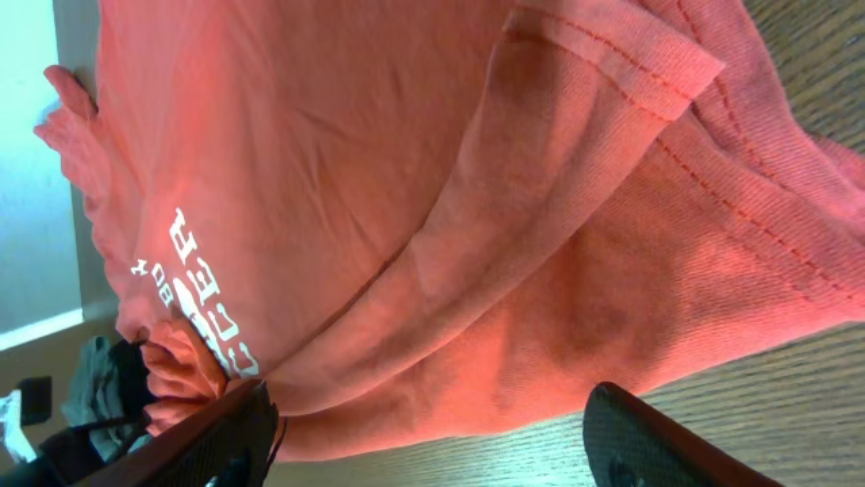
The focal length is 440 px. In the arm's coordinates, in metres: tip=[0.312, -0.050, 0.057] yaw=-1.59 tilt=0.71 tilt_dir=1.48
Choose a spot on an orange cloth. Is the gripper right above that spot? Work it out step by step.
Orange cloth: pixel (461, 217)
Going straight down, the gripper lands at: (565, 290)
Offset right in the image ≈ -0.037 m
Offset up in the image ≈ 0.019 m
Image right, in the arm's axes = (cos(yaw), sin(yaw)) = (cos(-1.59), sin(-1.59)) = (-0.019, -1.000)
Image up, in the arm's axes = (-sin(yaw), cos(yaw)) = (1.000, -0.019)
Move = offset right * image right + offset up * image up = -0.037 * (-0.019, -1.000) + 0.019 * (1.000, -0.019) = (0.020, 0.037) m
New position = tip + move = (0.312, -0.050) + (0.020, 0.037) = (0.332, -0.013) m
Length of the move = sqrt(0.020^2 + 0.037^2) = 0.042 m
Lined up (within 0.02 m)? 0.042 >= 0.02, so no
